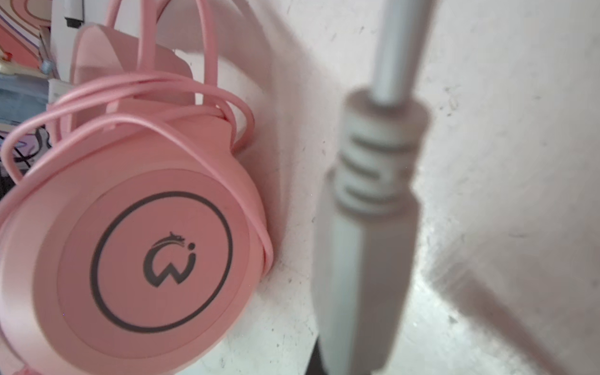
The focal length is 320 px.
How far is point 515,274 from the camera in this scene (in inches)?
3.55

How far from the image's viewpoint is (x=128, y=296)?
0.424 feet

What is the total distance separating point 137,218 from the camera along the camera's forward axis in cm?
12.8

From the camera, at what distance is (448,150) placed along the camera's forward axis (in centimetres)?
9.9

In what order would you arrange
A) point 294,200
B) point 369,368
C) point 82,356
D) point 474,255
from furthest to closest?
1. point 294,200
2. point 82,356
3. point 474,255
4. point 369,368

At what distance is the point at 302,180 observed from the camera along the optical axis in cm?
15.3

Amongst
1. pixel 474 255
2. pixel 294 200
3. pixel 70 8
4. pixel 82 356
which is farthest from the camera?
pixel 70 8

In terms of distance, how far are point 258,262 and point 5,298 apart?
0.282 ft

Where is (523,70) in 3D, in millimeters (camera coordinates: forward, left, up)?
(80, -62, 30)

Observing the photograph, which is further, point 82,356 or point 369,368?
point 82,356

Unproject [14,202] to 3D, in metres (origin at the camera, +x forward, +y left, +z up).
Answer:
(0.115, 0.091, -0.004)

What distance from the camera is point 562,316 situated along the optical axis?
3.26 inches

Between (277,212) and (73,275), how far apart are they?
8.2 centimetres

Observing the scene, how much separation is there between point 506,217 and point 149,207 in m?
0.124

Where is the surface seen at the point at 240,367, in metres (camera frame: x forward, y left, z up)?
(0.213, 0.035, -0.104)

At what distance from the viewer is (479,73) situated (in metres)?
0.088

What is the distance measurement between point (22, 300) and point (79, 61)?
0.178 m

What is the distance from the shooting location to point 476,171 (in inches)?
3.70

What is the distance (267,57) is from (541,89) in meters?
0.120

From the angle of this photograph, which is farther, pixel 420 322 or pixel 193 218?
pixel 193 218

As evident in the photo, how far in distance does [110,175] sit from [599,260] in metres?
0.152

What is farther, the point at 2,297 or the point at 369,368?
the point at 2,297

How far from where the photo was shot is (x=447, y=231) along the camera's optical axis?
0.104m
